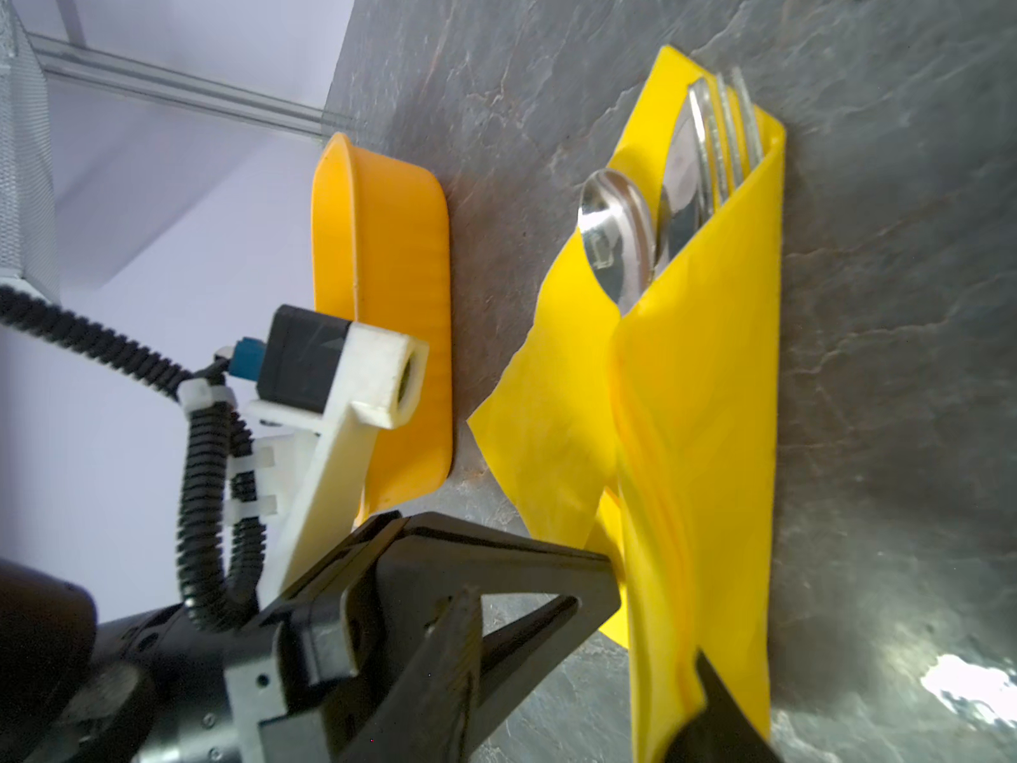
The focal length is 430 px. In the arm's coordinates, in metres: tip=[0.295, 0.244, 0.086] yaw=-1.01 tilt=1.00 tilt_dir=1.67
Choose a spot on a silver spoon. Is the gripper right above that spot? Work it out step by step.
Silver spoon: at (613, 210)
Spot straight below the gripper: (737, 522)
Offset right in the image ≈ -0.039 m
Offset up in the image ≈ 0.096 m
Image right, in the arm's axes = (cos(yaw), sin(yaw)) = (cos(-1.01), sin(-1.01)) = (0.532, -0.847)
Image up, in the arm's axes = (-sin(yaw), cos(yaw)) = (0.847, 0.532)
Move = offset right × image right + offset up × image up = -0.039 × (0.532, -0.847) + 0.096 × (0.847, 0.532) = (0.061, 0.084) m
Goal = tip + move = (0.295, 0.244) + (0.061, 0.084) = (0.356, 0.328) m
Distance to move = √(0.061² + 0.084²) = 0.104 m
Lined up (within 0.02 m)? 0.104 ≥ 0.02, so no
